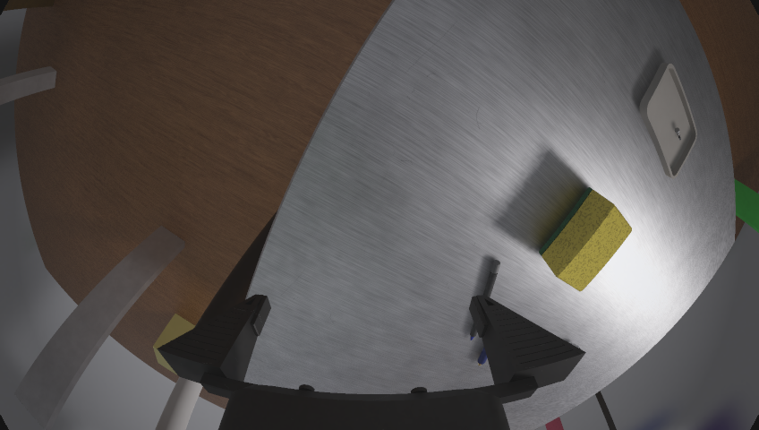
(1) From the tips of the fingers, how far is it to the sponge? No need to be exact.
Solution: about 20 centimeters
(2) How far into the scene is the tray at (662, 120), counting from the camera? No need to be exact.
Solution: about 16 centimeters
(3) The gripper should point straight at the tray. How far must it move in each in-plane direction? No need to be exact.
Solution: 31 centimeters to the right, 12 centimeters up
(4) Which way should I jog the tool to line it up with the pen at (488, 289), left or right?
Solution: right
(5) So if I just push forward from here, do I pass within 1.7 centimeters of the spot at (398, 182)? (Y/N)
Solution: N
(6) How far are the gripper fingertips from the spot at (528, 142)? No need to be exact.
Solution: about 18 centimeters
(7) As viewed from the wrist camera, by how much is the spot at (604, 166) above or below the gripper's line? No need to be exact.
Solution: 5 centimeters up
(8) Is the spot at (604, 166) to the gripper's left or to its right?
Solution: right
